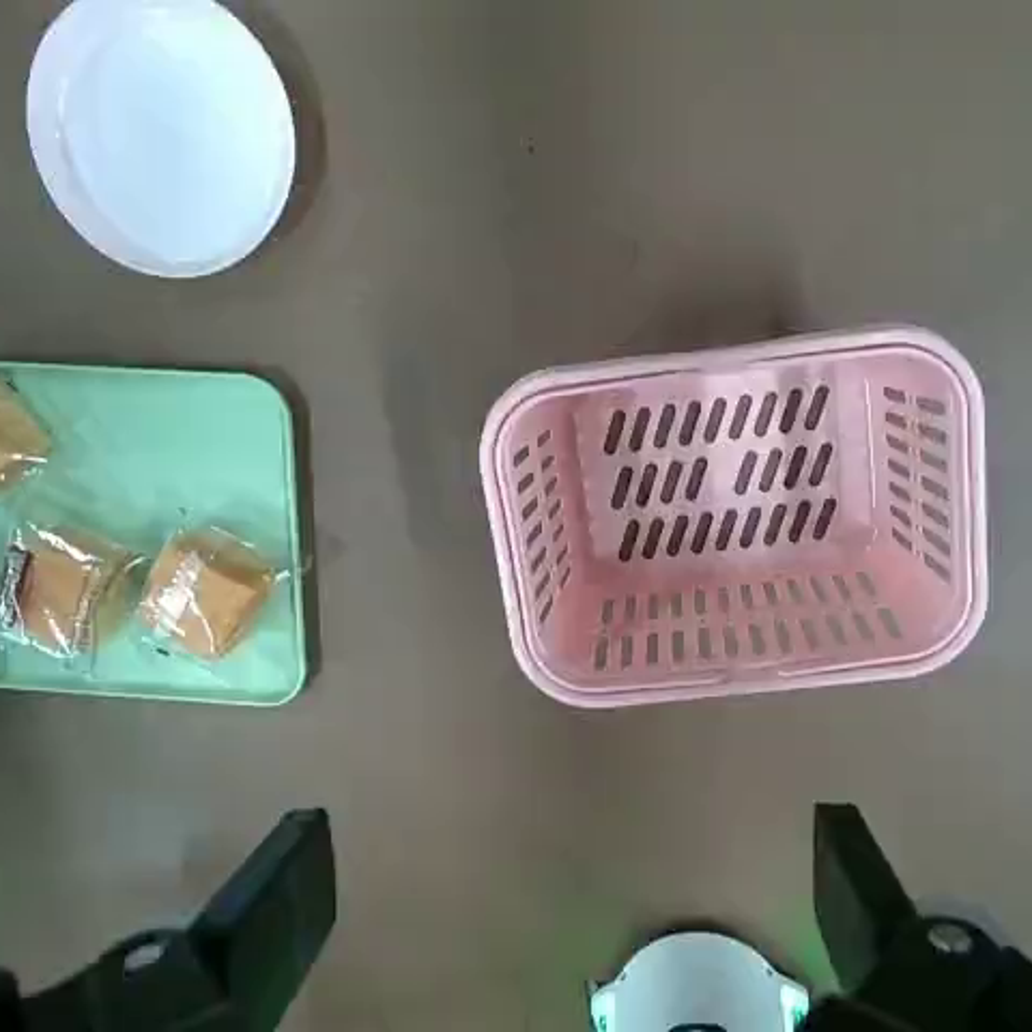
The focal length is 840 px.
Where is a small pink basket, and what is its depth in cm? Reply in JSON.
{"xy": [736, 521], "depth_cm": 62.1}
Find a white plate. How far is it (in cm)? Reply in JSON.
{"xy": [158, 106], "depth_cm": 56.6}
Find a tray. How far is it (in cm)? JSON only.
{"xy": [162, 450], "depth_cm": 62.9}
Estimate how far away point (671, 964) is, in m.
0.687
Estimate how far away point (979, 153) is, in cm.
54.8
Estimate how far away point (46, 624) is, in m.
0.607
